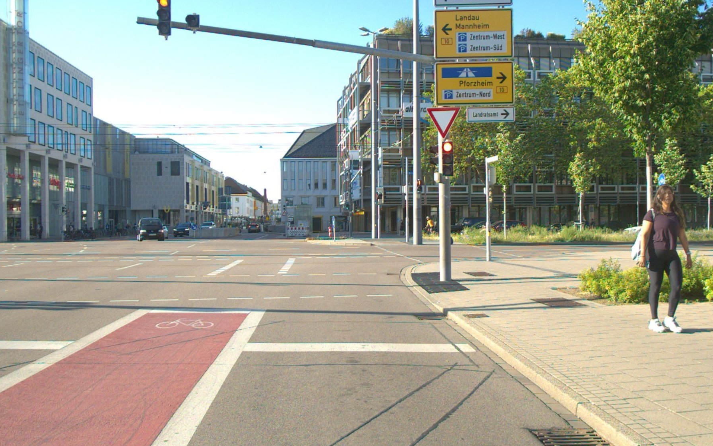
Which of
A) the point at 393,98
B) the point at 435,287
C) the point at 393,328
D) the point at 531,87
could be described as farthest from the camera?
the point at 393,98

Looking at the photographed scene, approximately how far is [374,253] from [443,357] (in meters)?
20.7

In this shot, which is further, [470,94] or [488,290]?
[470,94]

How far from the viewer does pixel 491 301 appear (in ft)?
38.6

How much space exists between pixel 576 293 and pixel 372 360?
21.5ft

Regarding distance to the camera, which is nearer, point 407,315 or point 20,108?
point 407,315

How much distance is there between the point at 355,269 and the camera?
19.5 m

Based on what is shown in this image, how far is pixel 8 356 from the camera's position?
7018 millimetres

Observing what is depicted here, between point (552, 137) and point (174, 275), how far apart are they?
167ft

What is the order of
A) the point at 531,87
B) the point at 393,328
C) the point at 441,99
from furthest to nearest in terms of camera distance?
the point at 531,87 → the point at 441,99 → the point at 393,328

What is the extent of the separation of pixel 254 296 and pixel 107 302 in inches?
107

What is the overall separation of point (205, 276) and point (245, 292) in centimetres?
401

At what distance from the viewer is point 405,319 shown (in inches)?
393

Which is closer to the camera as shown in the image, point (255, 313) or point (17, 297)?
point (255, 313)

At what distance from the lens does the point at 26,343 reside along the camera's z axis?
25.6 ft

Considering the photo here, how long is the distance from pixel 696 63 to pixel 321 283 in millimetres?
8856

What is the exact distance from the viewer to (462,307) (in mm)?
11013

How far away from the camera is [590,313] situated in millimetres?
9524

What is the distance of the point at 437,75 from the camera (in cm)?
1562

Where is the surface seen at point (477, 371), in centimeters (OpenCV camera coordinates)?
(125, 146, 666)

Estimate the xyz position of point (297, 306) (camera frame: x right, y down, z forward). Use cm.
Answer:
(-102, 139, 1127)

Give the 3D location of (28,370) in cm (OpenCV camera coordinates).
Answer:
(-321, 138, 633)

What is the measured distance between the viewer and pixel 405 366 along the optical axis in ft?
22.1
